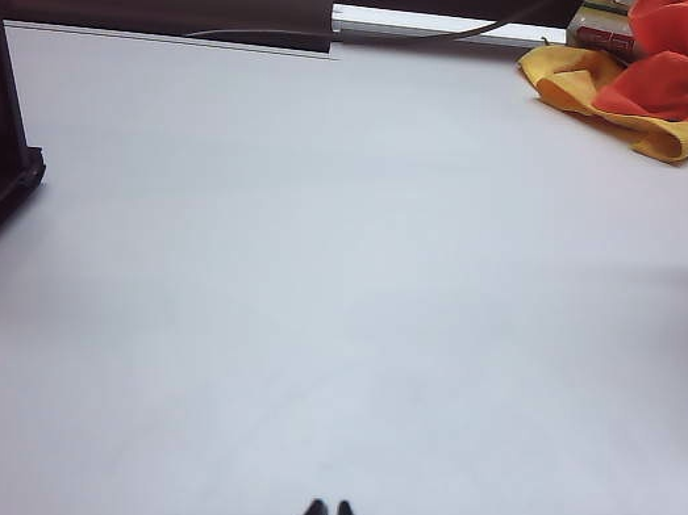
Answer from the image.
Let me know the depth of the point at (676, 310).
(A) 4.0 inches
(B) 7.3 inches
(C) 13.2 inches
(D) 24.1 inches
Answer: (C)
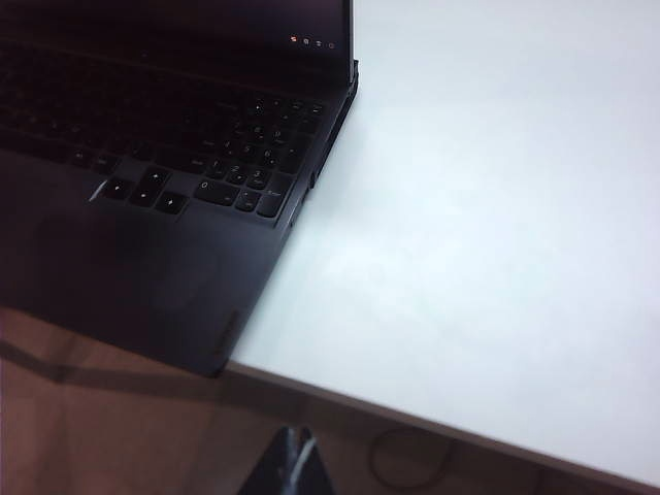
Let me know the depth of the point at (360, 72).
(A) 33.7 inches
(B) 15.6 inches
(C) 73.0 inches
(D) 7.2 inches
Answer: (B)
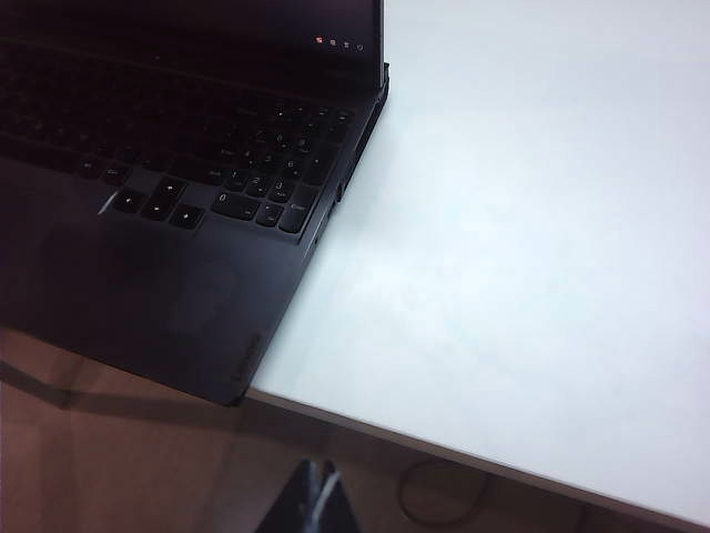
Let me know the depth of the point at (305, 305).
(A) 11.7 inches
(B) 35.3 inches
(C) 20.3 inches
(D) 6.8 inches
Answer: (A)
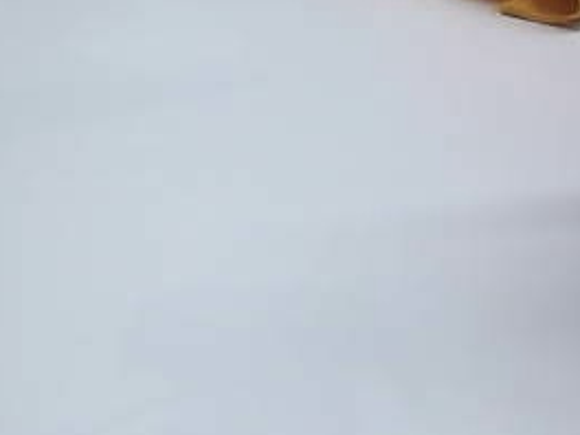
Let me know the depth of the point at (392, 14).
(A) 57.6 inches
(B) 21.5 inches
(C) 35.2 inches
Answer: (B)
